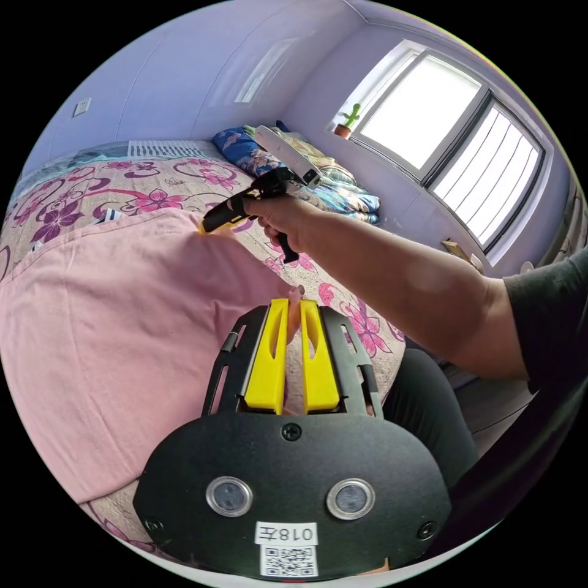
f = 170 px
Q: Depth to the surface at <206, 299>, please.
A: About 212 millimeters
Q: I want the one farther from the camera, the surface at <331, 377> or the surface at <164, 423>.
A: The surface at <164, 423>
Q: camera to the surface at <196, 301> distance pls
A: About 203 millimeters
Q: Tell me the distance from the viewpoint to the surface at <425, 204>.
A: About 845 millimeters
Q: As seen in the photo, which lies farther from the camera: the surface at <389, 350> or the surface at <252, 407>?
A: The surface at <389, 350>
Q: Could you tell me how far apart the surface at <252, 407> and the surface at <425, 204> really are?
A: About 1348 millimeters
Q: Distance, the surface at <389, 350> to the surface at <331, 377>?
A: About 321 millimeters
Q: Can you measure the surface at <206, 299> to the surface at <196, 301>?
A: About 14 millimeters
